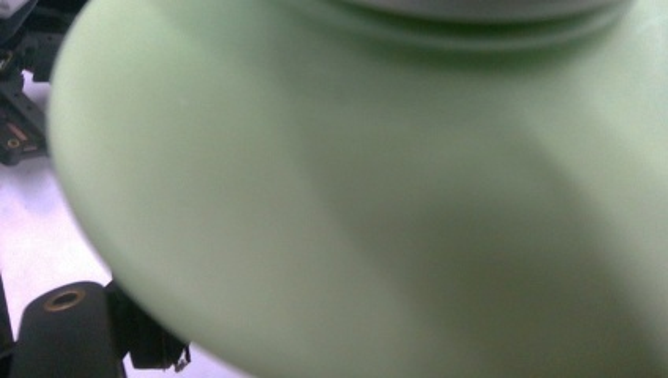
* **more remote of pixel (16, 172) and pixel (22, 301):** Pixel (16, 172).
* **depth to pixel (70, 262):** 0.224 meters.
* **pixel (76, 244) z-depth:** 0.231 meters.
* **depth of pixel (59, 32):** 0.252 meters.
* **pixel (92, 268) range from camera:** 0.222 meters.
